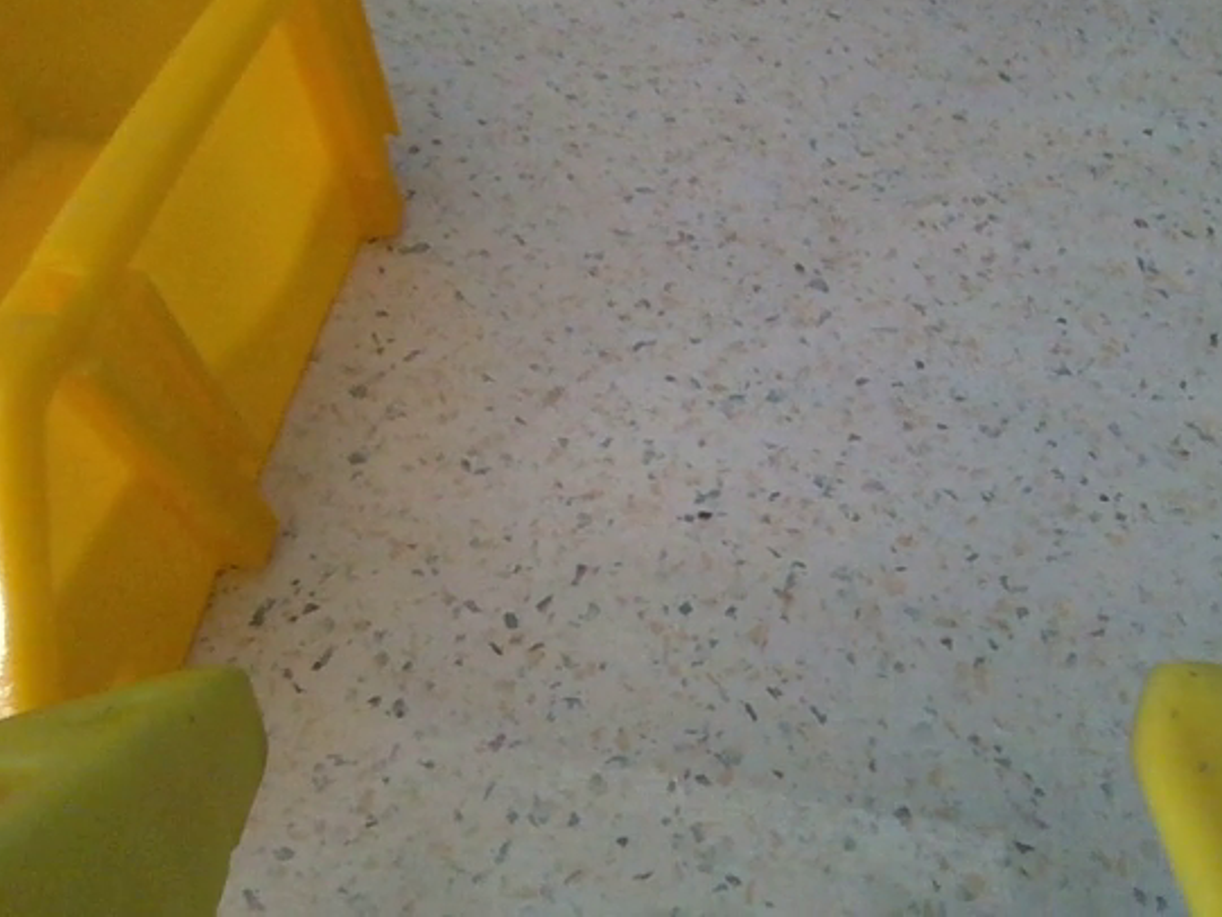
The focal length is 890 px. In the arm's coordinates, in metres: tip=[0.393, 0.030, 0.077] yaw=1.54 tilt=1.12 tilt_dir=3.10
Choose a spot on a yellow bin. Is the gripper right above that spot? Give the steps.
Yellow bin: at (159, 240)
Spot straight below the gripper: (680, 838)
Offset right in the image ~ -0.086 m
Offset up in the image ~ 0.076 m
Image right, in the arm's axes = (cos(yaw), sin(yaw)) = (cos(1.54), sin(1.54)) = (0.031, 1.000)
Image up, in the arm's axes = (-sin(yaw), cos(yaw)) = (-1.000, 0.031)
Move = offset right * image right + offset up * image up = -0.086 * (0.031, 1.000) + 0.076 * (-1.000, 0.031) = (-0.079, -0.084) m
Target = tip + move = (0.393, 0.030) + (-0.079, -0.084) = (0.314, -0.054) m
Distance to move = sqrt((-0.079)**2 + (-0.084)**2) = 0.115 m
Lined up (within 0.02 m)? 0.115 >= 0.02, so no
